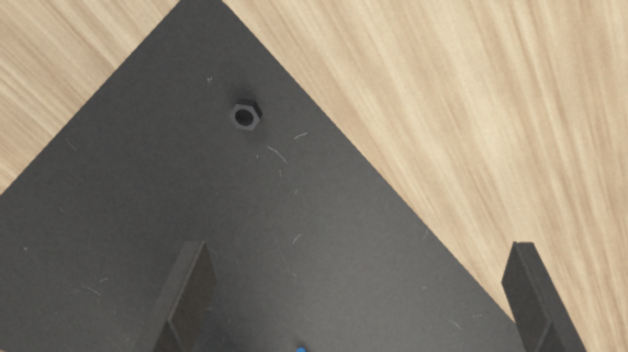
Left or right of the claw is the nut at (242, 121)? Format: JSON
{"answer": "left"}

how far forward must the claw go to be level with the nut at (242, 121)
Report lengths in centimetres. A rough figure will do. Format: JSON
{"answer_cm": 9}

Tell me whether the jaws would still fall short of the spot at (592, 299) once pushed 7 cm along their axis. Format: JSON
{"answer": true}

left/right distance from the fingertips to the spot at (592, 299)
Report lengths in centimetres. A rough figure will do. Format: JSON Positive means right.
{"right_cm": 16}

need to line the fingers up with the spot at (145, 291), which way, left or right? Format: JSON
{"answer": "left"}

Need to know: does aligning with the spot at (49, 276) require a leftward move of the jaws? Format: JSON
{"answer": true}

